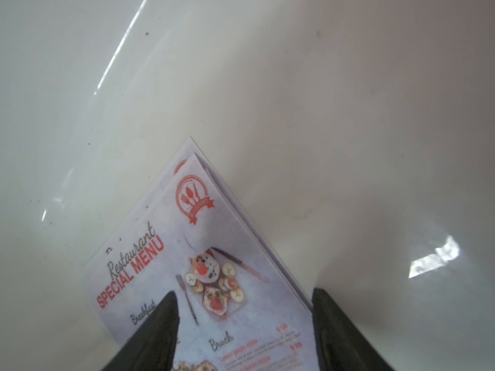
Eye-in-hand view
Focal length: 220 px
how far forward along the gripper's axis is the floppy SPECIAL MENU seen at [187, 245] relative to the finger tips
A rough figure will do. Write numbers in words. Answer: Three centimetres
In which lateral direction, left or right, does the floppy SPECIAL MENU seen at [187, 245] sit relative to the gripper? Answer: Left
